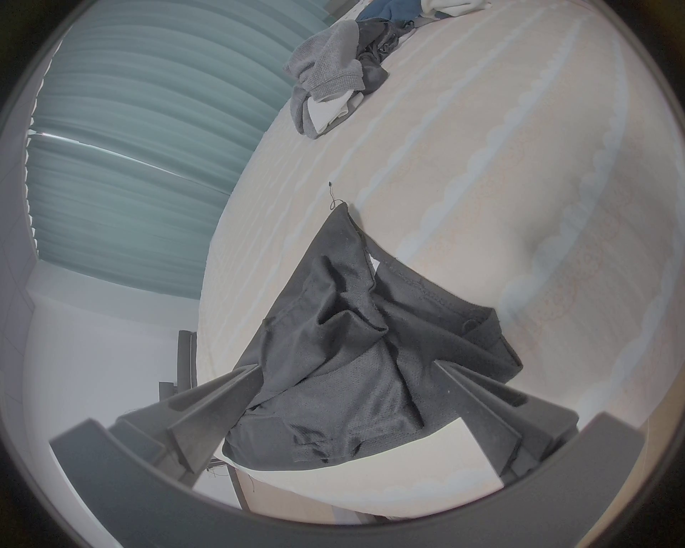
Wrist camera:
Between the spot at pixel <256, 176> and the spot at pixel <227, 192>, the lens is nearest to the spot at pixel <256, 176>.
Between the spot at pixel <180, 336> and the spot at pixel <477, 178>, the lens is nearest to the spot at pixel <477, 178>.
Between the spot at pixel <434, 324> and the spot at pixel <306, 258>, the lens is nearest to the spot at pixel <434, 324>.
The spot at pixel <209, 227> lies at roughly 151.4 centimeters from the camera.
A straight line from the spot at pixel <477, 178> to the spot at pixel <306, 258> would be 17.6 centimeters long.
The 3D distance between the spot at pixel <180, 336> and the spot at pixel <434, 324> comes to 268.2 centimeters.
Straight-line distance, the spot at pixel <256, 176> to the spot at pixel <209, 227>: 132.5 centimeters.
